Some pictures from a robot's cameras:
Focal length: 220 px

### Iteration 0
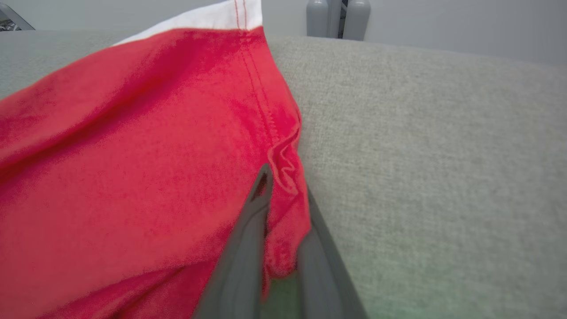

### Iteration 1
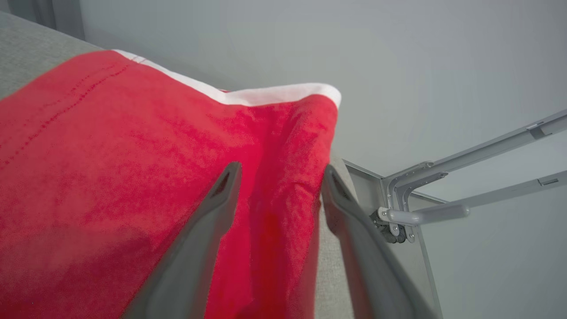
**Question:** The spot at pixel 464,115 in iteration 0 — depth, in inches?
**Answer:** Roughly 4.6 inches from the viewpoint.

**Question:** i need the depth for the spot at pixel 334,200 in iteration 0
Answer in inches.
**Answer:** The spot at pixel 334,200 in iteration 0 sits about 3.8 inches away.

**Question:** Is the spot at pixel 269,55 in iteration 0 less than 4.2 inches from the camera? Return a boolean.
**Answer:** False

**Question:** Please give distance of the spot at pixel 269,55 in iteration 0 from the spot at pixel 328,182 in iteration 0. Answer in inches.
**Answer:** That's roughly 4.3 inches.

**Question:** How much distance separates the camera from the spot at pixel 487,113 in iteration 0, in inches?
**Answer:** Depth: 4.7 inches.

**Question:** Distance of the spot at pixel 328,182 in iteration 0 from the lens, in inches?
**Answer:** Depth: 4.0 inches.

